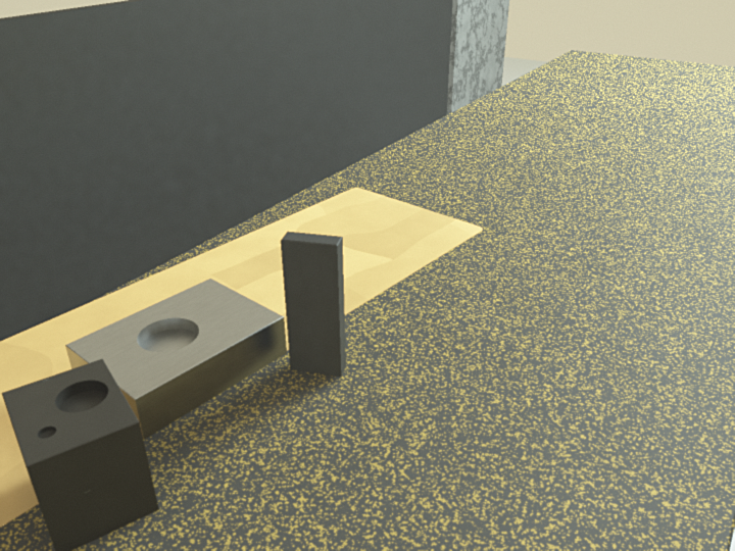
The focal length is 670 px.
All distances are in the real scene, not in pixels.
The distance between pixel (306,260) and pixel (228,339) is 0.095 m.
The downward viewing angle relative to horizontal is 29°.
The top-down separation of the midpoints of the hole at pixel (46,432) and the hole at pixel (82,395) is 0.033 m.
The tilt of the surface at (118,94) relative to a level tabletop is 90°.
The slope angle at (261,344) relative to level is 90°.
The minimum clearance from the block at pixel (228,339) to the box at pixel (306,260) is 0.012 m.
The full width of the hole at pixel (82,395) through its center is 0.031 m.
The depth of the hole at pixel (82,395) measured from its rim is 0.008 m.
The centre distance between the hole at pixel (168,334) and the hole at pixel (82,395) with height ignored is 0.121 m.
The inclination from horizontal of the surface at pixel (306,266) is 90°.
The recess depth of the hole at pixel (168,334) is 0.011 m.
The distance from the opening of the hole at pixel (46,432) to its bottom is 0.003 m.
